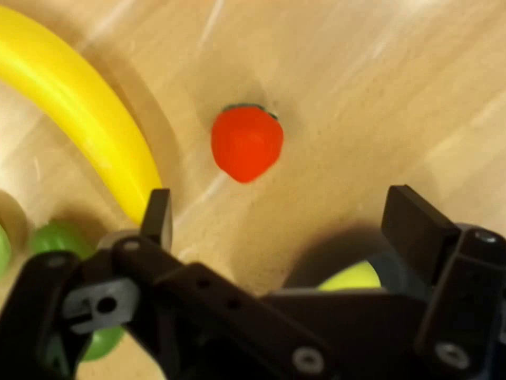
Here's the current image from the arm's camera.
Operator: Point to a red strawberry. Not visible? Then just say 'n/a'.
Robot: (247,142)
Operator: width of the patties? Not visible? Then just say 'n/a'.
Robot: n/a
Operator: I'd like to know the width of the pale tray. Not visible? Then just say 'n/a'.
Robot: n/a
